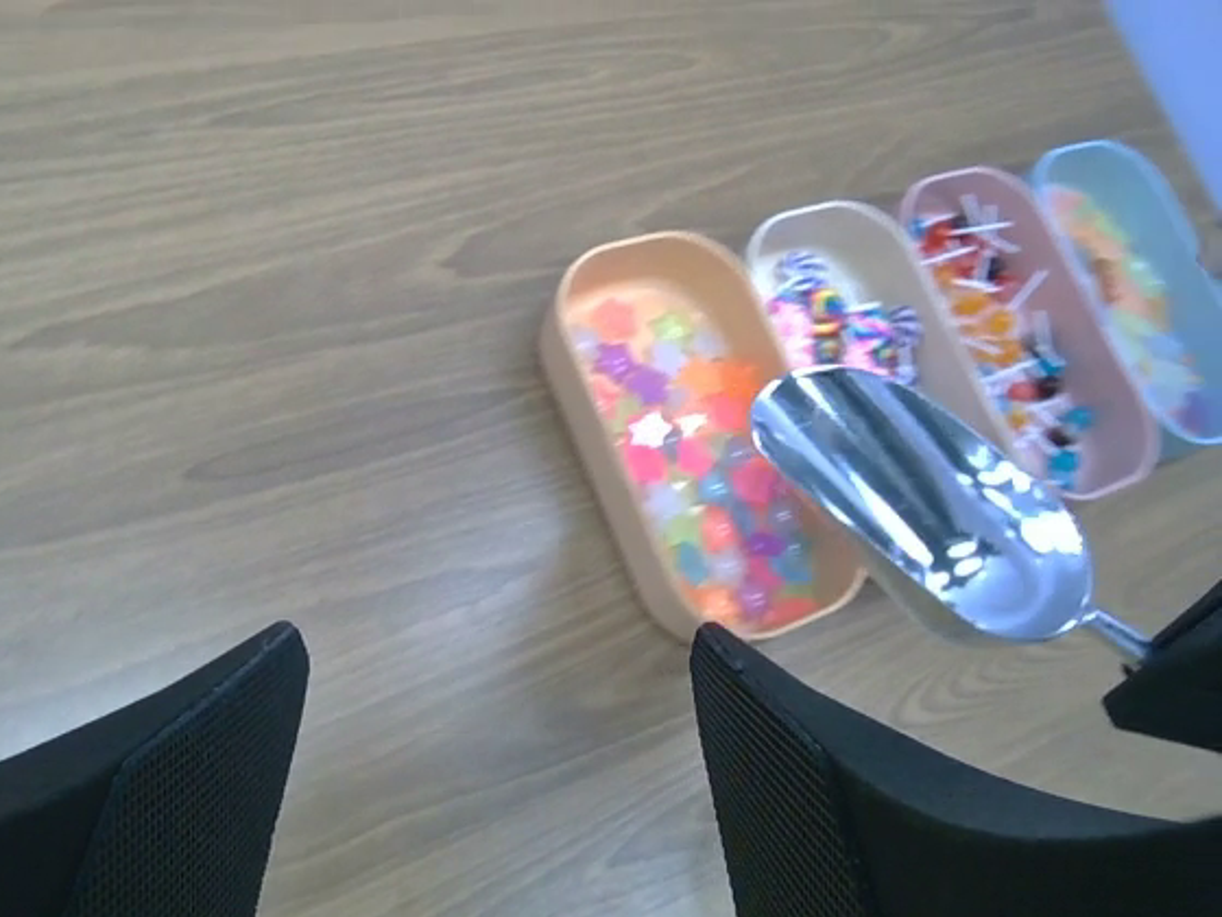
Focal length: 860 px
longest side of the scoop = 11.3 cm
